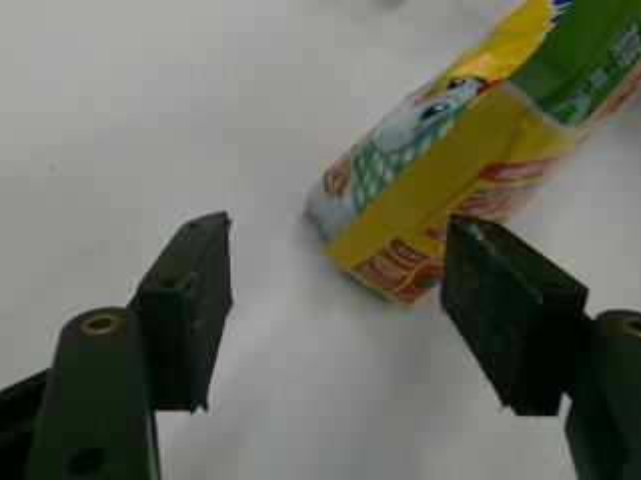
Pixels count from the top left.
Q: I'm wondering how far the point at (x=299, y=255) is from the pouch at (x=481, y=129).
1) 0.06 m 2) 0.19 m 3) 0.32 m 4) 0.11 m
A: 4
Q: Checking: how far is the point at (x=503, y=303) from my camera right now?
1) 0.16 m 2) 0.04 m 3) 0.08 m
A: 3
Q: Find the depth of the point at (x=307, y=295).
1) 0.59 m 2) 0.19 m 3) 0.33 m
A: 2
Q: How far from the camera would you say the point at (x=501, y=273) is?
1) 0.08 m 2) 0.13 m
A: 1
Q: Could you tell me how far apart the point at (x=587, y=153) and the point at (x=433, y=63) really are?
1) 0.18 m 2) 0.12 m
A: 2
Q: The point at (x=499, y=117) is how far from the camera?
1) 0.19 m 2) 0.40 m 3) 0.10 m
A: 3
Q: Estimate the distance that separates the point at (x=307, y=295) and the point at (x=501, y=273).
1) 0.25 m 2) 0.11 m 3) 0.17 m 4) 0.36 m
A: 2
Q: I need to know which is nearer the camera, the point at (x=587, y=153) or the pouch at (x=481, y=129).
1) the point at (x=587, y=153) 2) the pouch at (x=481, y=129)
A: 2
